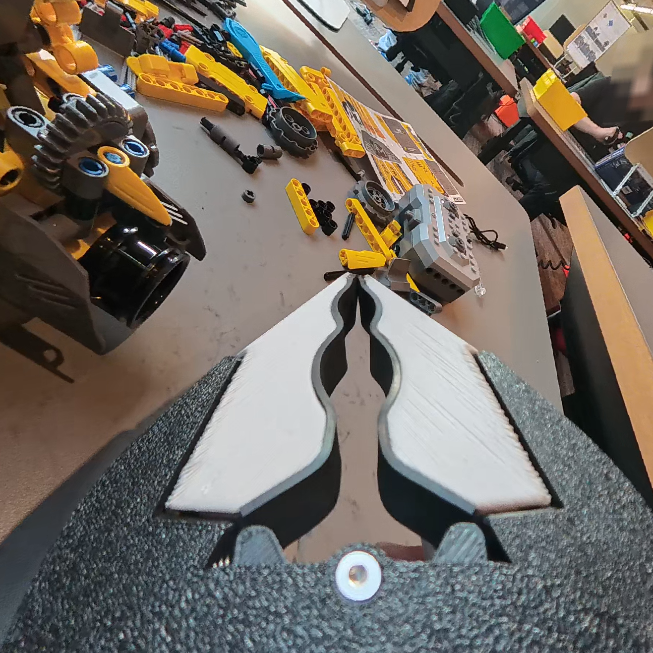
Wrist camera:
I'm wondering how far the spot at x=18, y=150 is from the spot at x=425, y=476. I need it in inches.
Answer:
The distance is about 5 inches.
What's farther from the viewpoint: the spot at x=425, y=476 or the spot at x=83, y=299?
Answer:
The spot at x=83, y=299 is further.
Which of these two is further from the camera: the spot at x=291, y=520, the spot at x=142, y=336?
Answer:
The spot at x=142, y=336, I'd say.
